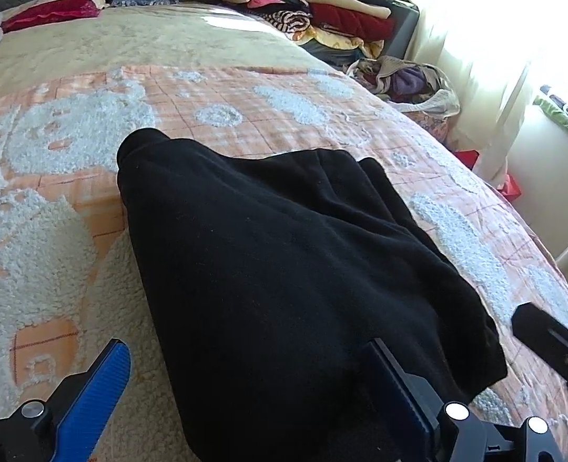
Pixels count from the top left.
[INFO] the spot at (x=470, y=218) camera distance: 36.0 cm
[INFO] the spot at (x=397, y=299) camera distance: 15.8 cm
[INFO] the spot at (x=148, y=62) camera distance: 52.2 cm
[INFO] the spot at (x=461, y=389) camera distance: 14.5 cm
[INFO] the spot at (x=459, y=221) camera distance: 34.5 cm
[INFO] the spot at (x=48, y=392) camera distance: 12.3 cm
